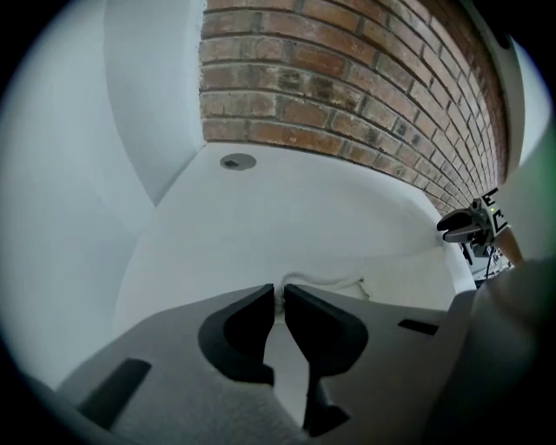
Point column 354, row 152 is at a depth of 30.4cm.
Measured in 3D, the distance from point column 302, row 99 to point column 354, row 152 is 19.4cm.
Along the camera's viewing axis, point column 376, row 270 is 14.1cm out.
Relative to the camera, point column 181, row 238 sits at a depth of 13.1cm.
